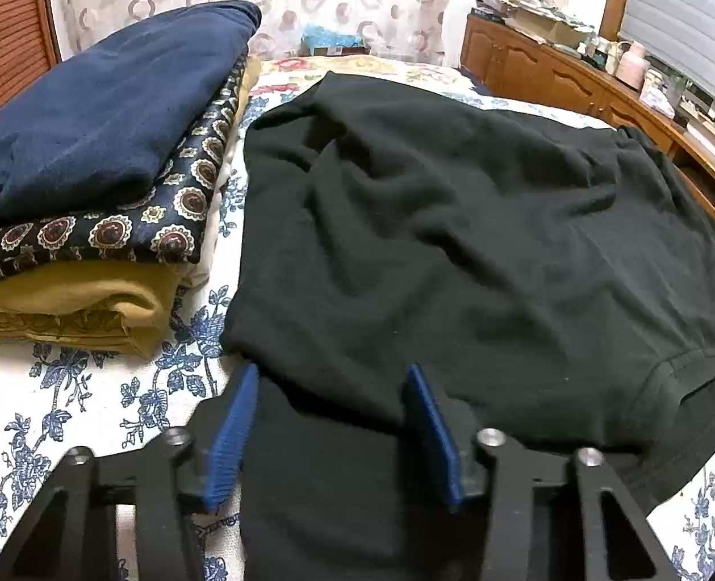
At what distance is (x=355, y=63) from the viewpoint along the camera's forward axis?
1.161m

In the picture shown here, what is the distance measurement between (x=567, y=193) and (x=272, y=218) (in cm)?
19.7

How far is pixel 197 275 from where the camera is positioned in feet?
0.448

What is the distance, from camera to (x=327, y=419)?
11.1 cm

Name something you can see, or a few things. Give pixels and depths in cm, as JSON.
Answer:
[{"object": "floral bed sheet", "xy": [115, 396], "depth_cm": 10.9}, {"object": "black T-shirt", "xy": [455, 243], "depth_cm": 15.2}]

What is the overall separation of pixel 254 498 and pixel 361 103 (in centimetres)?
20.3

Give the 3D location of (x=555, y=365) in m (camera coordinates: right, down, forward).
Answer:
(0.080, 0.030, 0.124)

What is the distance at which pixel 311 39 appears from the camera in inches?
58.77

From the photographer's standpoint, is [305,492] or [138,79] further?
[138,79]

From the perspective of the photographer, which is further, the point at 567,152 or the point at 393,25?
the point at 393,25

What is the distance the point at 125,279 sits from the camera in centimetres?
10.0

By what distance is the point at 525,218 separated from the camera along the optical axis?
186mm

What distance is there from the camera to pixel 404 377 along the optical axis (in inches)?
4.60

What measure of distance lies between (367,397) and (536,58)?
1.864 metres

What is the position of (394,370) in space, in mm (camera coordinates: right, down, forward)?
(13, 27, 119)

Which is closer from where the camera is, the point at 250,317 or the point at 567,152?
the point at 250,317

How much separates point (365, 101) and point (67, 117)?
0.547 ft

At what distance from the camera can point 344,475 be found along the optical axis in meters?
0.099
